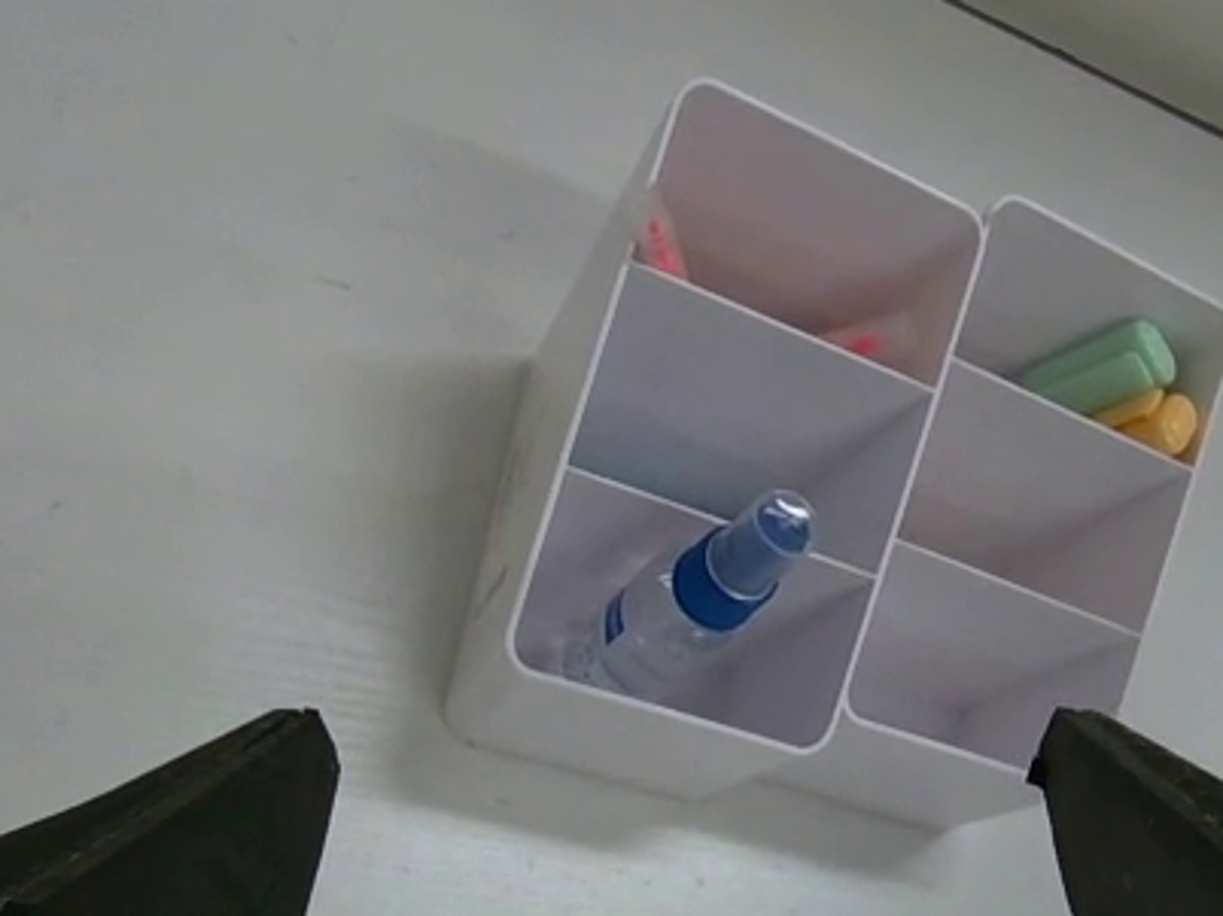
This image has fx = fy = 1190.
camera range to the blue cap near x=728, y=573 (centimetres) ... 27.8
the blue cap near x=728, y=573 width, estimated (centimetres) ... 1.8
